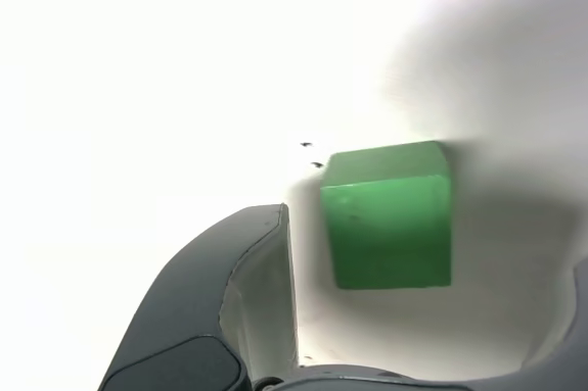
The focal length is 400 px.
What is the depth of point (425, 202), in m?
0.12
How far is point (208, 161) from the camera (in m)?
0.17
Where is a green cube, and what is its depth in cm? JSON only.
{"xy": [386, 196], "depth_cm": 11.9}
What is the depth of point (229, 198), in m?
0.18
